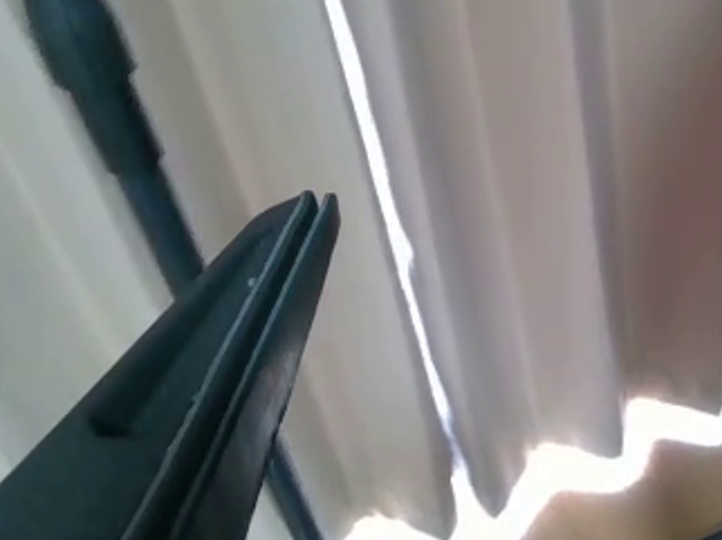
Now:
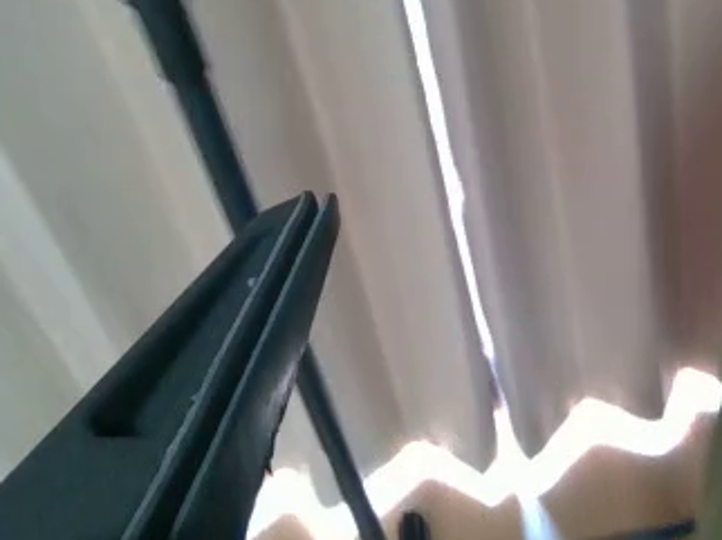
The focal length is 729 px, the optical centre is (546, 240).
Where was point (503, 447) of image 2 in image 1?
[463, 508]
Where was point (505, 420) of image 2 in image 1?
[463, 478]
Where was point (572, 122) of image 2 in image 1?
[517, 162]
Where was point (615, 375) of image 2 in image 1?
[571, 415]
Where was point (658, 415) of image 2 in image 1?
[617, 452]
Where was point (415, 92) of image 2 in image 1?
[354, 146]
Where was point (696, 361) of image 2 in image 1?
[648, 391]
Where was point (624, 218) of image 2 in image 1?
[574, 256]
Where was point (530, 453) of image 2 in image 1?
[493, 511]
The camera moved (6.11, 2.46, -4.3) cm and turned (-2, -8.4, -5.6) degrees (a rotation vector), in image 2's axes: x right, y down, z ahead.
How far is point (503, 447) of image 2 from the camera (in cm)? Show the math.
In image 1: (463, 508)
Lens distortion: small
With the camera's turn undone = (463, 508) rotated by (2, 8.4, 5.6) degrees = (546, 473)
Shift in x = 546 − 503 = 43 px
Pixels from centre = 546 − 546 = 0 px
Depth = (focal length × move right − pixels from centre × move ahead) / shift = (729 × 6.11 − 0 × (-4.3)) / 43 = (4454.19 − 0) / 43 = 4454.19 / 43 = 103.6 cm
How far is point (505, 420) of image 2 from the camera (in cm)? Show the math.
In image 1: (463, 478)
Lens distortion: small
With the camera's turn undone = (463, 478) rotated by (2, 8.4, 5.6) degrees = (549, 445)
Shift in x = 549 − 505 = 44 px
Pixels from centre = 549 − 546 = 3 px
Depth = (focal length × move right − pixels from centre × move ahead) / shift = (729 × 6.11 − 3 × (-4.3)) / 44 = (4454.19 − (-12.9)) / 44 = 4467.09 / 44 = 101.5 cm
